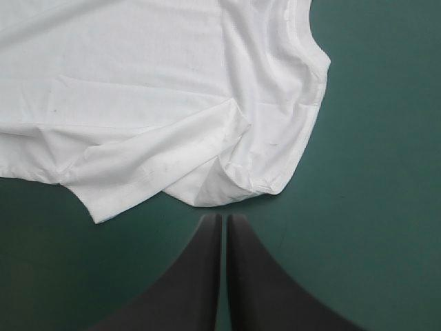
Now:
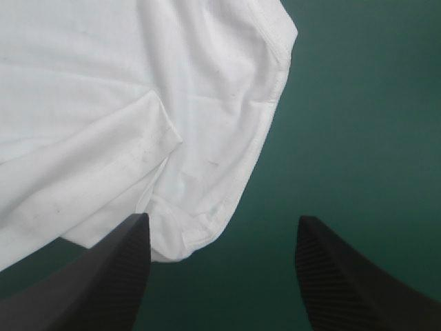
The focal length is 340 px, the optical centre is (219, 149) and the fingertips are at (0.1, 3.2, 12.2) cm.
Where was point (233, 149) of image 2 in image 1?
[288, 136]
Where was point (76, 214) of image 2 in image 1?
[177, 171]
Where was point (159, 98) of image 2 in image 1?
[236, 103]
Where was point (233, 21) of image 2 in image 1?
[285, 56]
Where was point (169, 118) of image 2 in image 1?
[242, 113]
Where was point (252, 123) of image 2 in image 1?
[301, 118]
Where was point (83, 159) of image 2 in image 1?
[184, 137]
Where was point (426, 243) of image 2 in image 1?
out of view
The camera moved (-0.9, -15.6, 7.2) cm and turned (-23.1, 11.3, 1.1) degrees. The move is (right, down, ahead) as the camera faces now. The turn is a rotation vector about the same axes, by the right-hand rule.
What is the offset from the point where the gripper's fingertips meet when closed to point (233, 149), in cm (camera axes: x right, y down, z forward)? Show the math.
Match in image 1: (288, 136)
Lens distortion: small
Corrected for the turn = (288, 136) rotated by (23.1, -11.3, -1.1) degrees = (221, -11)
Shift in y = -11 − 149 = -160 px
Pixels from centre = -11 − 149 = -160 px
Depth = (focal length × move down − pixels from centre × move ahead) ÷ shift = (340 × (-15.6) − (-160) × 7.2) ÷ (-160) = (-5304 − (-1152)) ÷ (-160) = -4152 ÷ (-160) = 25.9 cm
Right of the camera = (x − centre x) × depth ÷ focal length = (233 − 219) × 25.9 ÷ 340 = 1.1 cm
Down from the camera = (y − centre y) × depth ÷ focal length = (149 − 149) × 25.9 ÷ 340 = 0.0 cm
Offset = (right, down, depth) − fingertips = (1.1, 0.0, 25.9) − (0.1, 3.2, 12.2) = (1.0, -3.2, 13.7) cm
Between the fingers? no
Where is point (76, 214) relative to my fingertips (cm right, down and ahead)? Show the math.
Match in image 1: (177, 171)
Lens distortion: small
Corrected for the turn = (177, 171) rotated by (23.1, -11.3, -1.1) degrees = (100, 28)
Shift in y = 28 − 214 = -186 px
Pixels from centre = 28 − 149 = -121 px
Depth = (focal length × move down − pixels from centre × move ahead) ÷ shift = (340 × (-15.6) − (-121) × 7.2) ÷ (-186) = (-5304 − (-871.2)) ÷ (-186) = -4432.8 ÷ (-186) = 23.8 cm
Right of the camera = (x − centre x) × depth ÷ focal length = (76 − 219) × 23.8 ÷ 340 = -10.0 cm
Down from the camera = (y − centre y) × depth ÷ focal length = (214 − 149) × 23.8 ÷ 340 = 4.5 cm
Offset = (right, down, depth) − fingertips = (-10.0, 4.5, 23.8) − (0.1, 3.2, 12.2) = (-10.1, 1.3, 11.6) cm
Between the fingers? no
